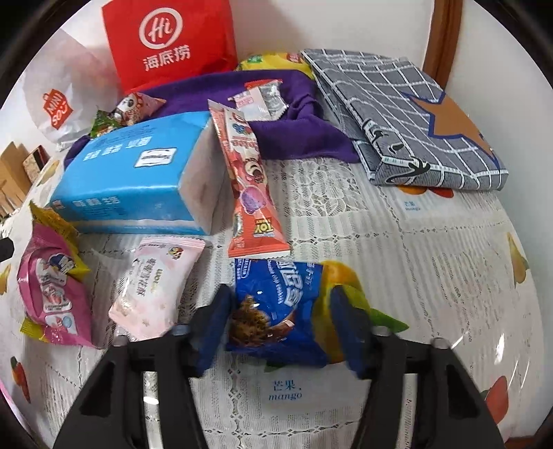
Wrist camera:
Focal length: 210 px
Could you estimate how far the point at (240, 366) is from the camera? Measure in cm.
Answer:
9.6 cm
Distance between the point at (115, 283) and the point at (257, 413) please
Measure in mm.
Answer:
132 mm
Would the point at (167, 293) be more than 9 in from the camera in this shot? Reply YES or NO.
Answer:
NO
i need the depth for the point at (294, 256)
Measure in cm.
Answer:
13.6 cm
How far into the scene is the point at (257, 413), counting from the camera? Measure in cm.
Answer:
8.2 cm
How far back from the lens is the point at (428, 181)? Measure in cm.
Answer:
15.5 cm
